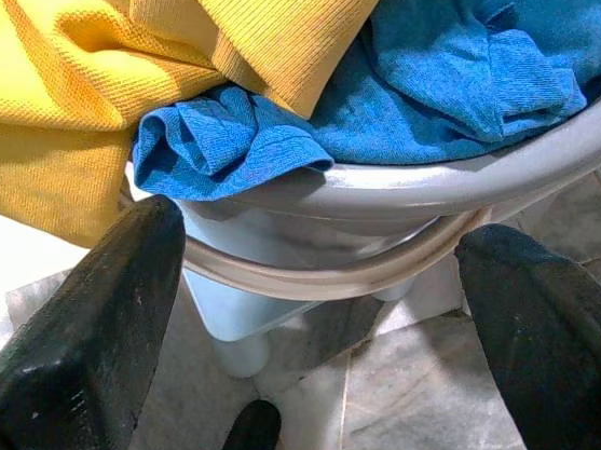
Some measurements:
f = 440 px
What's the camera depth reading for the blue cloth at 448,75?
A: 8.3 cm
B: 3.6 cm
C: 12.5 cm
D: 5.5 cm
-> C: 12.5 cm
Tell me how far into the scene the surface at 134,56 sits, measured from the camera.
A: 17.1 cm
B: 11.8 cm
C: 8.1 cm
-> B: 11.8 cm
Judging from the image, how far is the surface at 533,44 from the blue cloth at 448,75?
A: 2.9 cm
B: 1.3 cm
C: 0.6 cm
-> A: 2.9 cm
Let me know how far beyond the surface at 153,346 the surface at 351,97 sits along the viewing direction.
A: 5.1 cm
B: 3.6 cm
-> A: 5.1 cm
